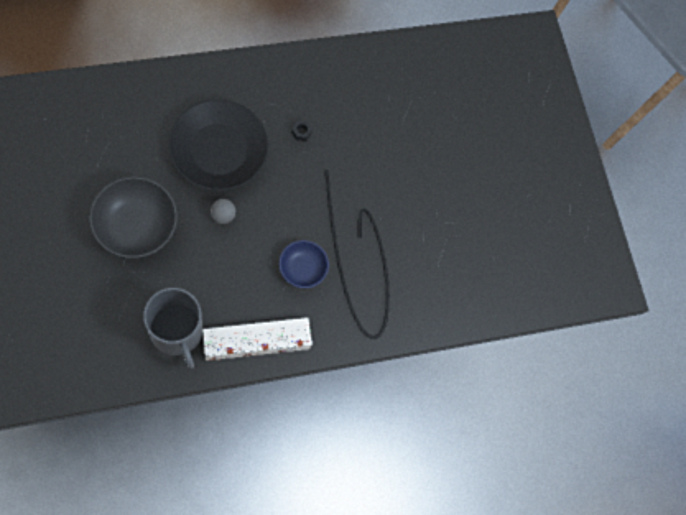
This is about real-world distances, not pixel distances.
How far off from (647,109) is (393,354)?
4.337ft

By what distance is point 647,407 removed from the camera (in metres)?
2.300

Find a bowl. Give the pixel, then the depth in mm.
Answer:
(303, 264), 1397 mm

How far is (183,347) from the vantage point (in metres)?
1.241

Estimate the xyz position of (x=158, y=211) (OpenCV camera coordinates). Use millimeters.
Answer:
(-318, -80, 1384)

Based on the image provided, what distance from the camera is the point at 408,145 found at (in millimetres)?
1500

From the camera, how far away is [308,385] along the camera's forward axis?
217.9 centimetres

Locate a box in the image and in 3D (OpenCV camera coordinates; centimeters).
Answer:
(257, 339), at (-14.0, 13.5, 131.1)

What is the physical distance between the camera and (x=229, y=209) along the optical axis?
137.0 cm

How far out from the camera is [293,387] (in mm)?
2172

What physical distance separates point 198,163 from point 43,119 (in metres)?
0.285

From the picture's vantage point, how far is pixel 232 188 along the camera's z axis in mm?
1400

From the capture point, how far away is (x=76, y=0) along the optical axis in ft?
7.990

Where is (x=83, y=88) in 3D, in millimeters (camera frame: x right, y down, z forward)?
(-468, -305, 1443)
